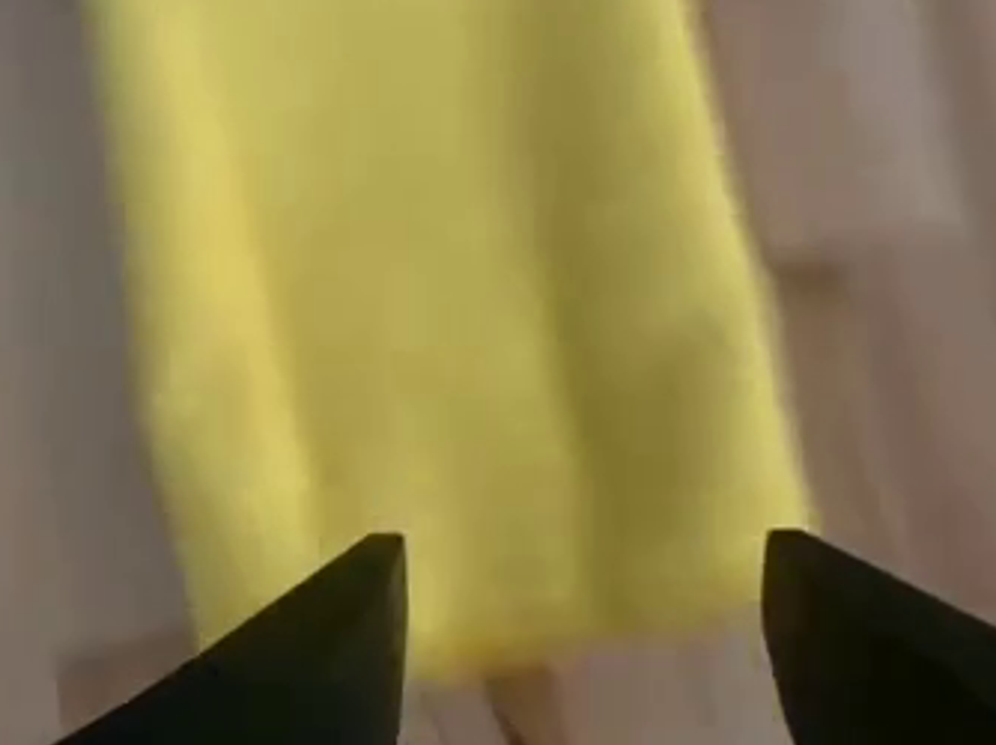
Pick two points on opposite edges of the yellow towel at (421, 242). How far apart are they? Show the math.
Actual span ≈ 10.8 cm
Edges: (131, 298), (729, 184)
Apparent span = √((729 - 131)² + (298 - 184)²) = 609 px
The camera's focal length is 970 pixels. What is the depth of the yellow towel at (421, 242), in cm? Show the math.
Distance from the camera = focal length × actual span / apparent span = 970 × 10.8 / 609 = 17.2 cm
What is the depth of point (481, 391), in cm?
16.4
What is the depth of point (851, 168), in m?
0.174
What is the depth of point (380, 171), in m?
0.170
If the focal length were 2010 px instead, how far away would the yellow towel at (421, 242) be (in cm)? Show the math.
Distance from the camera = focal length × actual span / apparent span = 2010 × 10.8 / 609 = 35.6 cm
